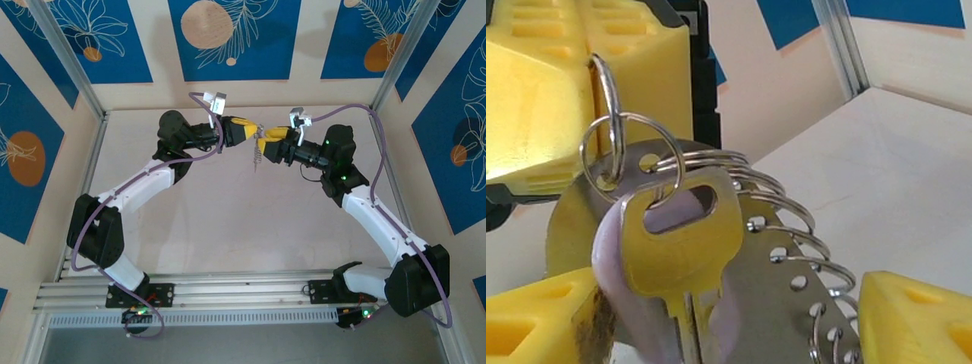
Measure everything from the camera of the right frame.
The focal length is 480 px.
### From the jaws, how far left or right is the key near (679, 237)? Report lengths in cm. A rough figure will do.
1 cm to the left

